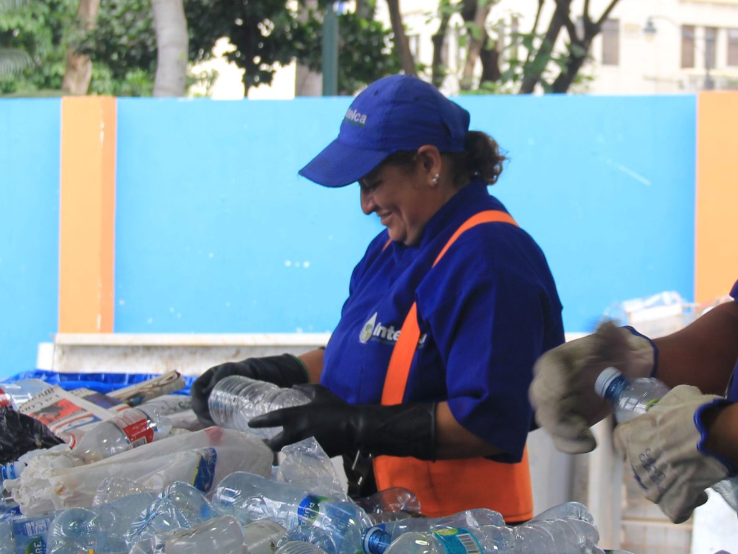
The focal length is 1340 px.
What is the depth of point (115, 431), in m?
3.459
